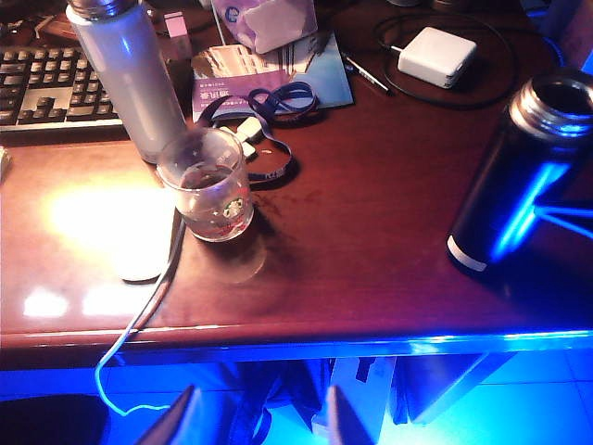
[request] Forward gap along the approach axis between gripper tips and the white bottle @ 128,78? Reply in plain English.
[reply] In the pointing direction, the distance still to close between the jaws and the white bottle @ 128,78 is 0.358 meters.
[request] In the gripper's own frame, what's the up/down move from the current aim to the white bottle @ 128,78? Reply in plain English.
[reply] The gripper's vertical error to the white bottle @ 128,78, expressed in its own frame, is 0.004 meters up.
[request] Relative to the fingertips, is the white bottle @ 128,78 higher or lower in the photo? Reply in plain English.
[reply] In the photo, the white bottle @ 128,78 appears higher than the fingertips.
